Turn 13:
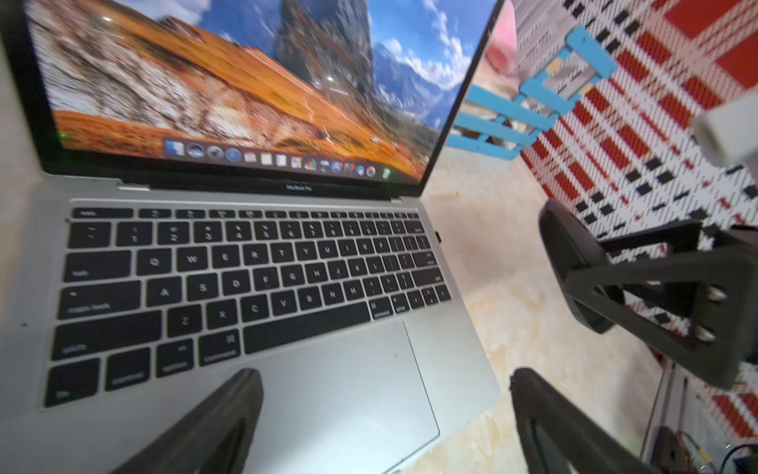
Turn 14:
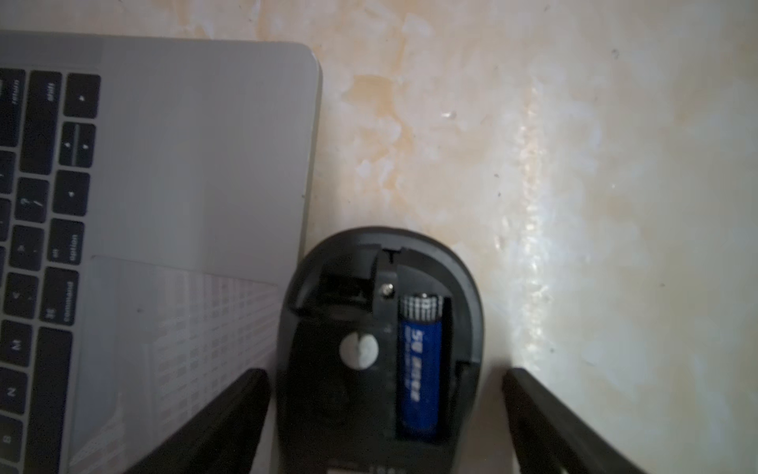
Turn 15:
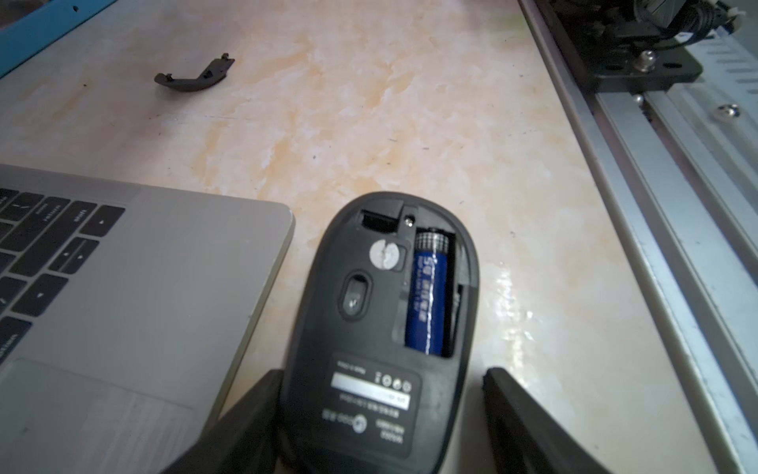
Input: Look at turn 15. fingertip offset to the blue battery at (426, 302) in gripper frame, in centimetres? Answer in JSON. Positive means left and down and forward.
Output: {"left_cm": -1.5, "down_cm": -2.7, "forward_cm": 0.9}
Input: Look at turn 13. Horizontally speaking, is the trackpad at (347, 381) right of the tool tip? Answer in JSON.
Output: {"estimate": false}
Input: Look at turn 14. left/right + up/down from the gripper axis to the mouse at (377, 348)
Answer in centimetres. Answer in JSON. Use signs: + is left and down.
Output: {"left_cm": 0.1, "down_cm": -3.0}
